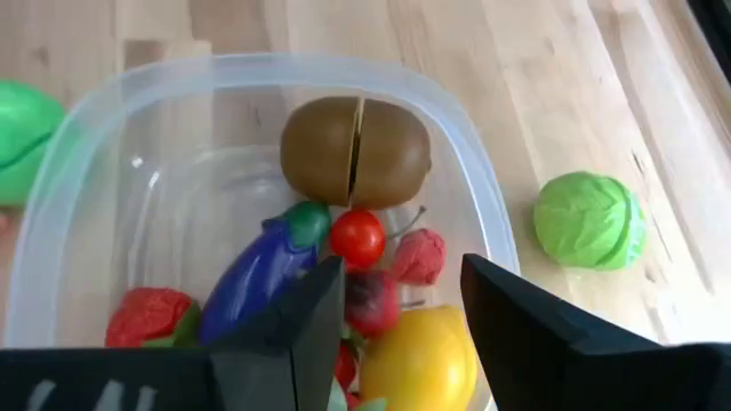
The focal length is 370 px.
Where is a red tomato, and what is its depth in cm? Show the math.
Position in the image: (356, 235)
Edges: (339, 216), (378, 261)
Size in pixels = √((378 - 339)² + (261 - 216)²) = 60 px
Actual size ≈ 2.4 cm
Depth = focal length × actual size / size in pixels = 370 × 2.4 / 60 = 14.8 cm
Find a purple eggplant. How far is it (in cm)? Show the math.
Position in the image: (262, 283)
Edges: (202, 320), (328, 211)
Size in pixels = √((328 - 202)² + (320 - 211)²) = 167 px
Actual size ≈ 6.1 cm
Depth = focal length × actual size / size in pixels = 370 × 6.1 / 167 = 13.5 cm
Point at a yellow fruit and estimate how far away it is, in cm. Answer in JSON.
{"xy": [422, 359], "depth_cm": 12.8}
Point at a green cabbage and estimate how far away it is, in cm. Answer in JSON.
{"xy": [589, 219], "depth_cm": 17.1}
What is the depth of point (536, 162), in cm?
22.0
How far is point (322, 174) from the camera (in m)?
0.150
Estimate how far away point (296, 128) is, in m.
0.151
